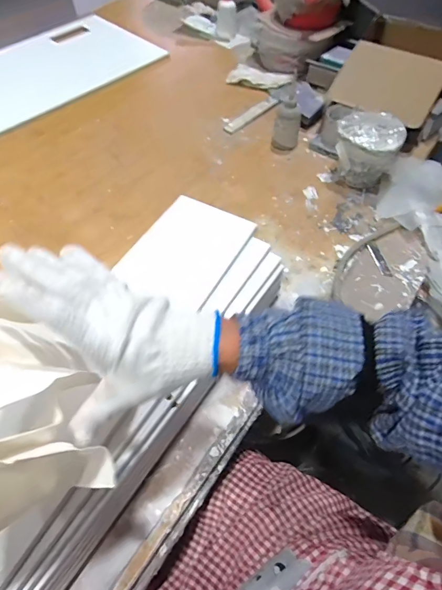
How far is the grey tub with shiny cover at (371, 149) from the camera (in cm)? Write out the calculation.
Endpoints: (362, 110), (362, 189)
Actual size ≈ 17.2 cm
Apparent size = 189 − 110 = 79 px
Focal length ≈ 370 px
Distance = focal length × actual size / apparent size = 370 × 17.2 / 79 = 80.6 cm
